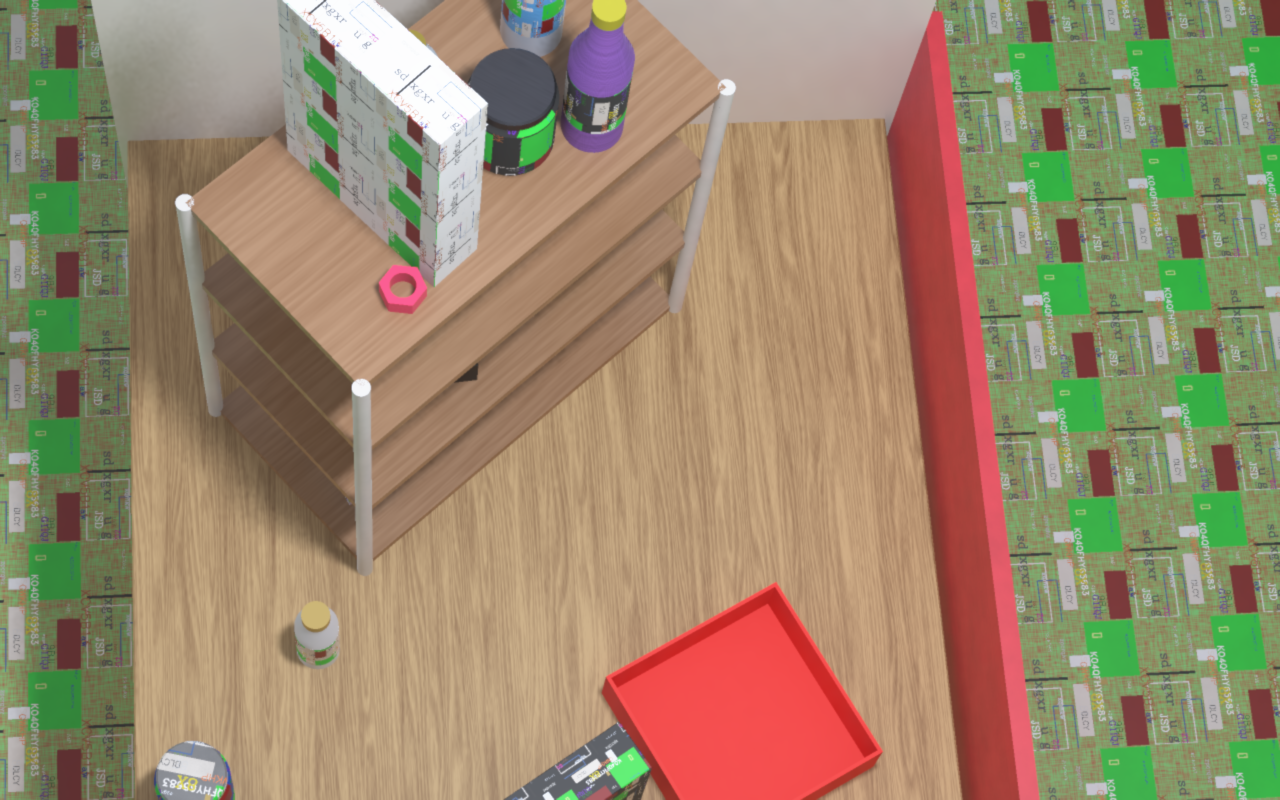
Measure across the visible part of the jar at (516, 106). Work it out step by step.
Actual span ≈ 12.1 cm
Endpoints: (505, 49), (529, 171)
Apparent span = √((529 − 505)² + (171 − 49)²) = 124 px
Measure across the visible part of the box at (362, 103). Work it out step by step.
Actual span ≈ 25.2 cm
Endpoints: (279, 25), (479, 213)
Apparent span = √((479 − 279)² + (213 − 25)²) = 274 px
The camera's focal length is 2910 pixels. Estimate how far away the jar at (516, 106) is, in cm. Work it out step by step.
Distance = focal length × actual span / apparent span = 2910 × 12.1 / 124 = 284.0 cm
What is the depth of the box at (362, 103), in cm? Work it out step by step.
Distance = focal length × actual span / apparent span = 2910 × 25.2 / 274 = 267.6 cm
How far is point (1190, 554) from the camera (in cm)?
392.0
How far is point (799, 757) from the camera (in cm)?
311.6
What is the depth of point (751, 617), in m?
3.168
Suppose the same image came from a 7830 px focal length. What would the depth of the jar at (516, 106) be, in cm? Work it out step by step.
Distance = focal length × actual span / apparent span = 7830 × 12.1 / 124 = 764.1 cm
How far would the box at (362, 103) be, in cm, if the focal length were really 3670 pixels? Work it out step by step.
Distance = focal length × actual span / apparent span = 3670 × 25.2 / 274 = 337.5 cm
